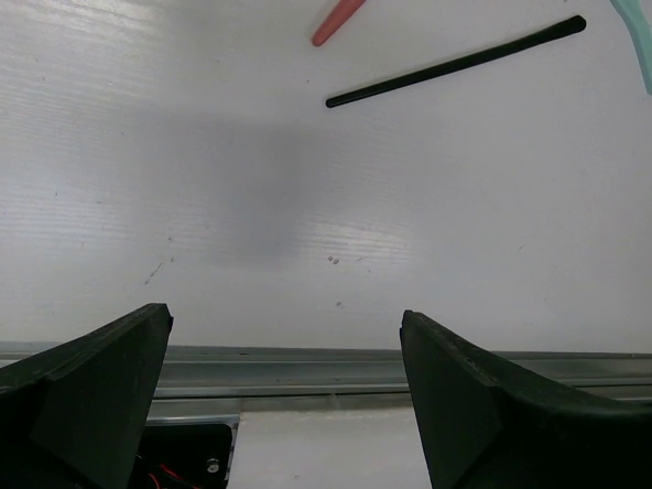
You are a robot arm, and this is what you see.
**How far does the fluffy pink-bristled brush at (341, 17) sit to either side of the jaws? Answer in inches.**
1.1 in right.

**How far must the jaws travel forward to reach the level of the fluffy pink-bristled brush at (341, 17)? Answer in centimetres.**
18.2 cm.

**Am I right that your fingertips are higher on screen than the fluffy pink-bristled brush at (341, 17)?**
No.

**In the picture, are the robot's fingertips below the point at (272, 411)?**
No.

